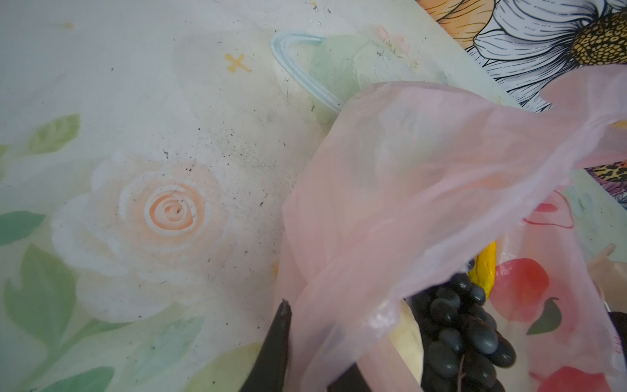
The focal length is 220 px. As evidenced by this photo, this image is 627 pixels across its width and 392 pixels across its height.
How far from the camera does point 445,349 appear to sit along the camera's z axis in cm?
15.3

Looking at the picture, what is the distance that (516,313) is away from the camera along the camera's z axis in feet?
0.617

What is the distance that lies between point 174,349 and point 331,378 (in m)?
0.115

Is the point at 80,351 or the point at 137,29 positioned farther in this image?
the point at 137,29

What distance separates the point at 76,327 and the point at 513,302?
0.315 metres

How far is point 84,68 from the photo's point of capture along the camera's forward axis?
150 millimetres

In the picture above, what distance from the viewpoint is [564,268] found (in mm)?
184

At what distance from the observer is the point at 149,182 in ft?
0.482

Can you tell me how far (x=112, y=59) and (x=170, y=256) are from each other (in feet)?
0.459

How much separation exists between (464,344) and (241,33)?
0.304m

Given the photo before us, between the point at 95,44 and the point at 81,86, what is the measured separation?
0.114 feet

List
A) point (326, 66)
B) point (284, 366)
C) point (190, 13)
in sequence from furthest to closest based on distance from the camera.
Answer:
point (326, 66) → point (190, 13) → point (284, 366)

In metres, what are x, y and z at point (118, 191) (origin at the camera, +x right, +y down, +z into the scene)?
(-0.118, 0.002, 0.139)

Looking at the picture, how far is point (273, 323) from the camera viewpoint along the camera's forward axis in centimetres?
7.7

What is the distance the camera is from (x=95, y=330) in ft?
0.388

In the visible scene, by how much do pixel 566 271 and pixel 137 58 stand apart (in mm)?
377

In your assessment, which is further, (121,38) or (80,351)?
(121,38)

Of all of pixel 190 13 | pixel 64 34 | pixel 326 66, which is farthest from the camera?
pixel 326 66

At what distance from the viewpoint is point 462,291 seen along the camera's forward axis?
185mm

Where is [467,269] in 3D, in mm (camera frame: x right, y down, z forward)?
(156, 73, 213)

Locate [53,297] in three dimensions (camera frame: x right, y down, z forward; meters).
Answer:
(-0.133, 0.054, 0.116)

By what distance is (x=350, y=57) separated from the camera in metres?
0.266
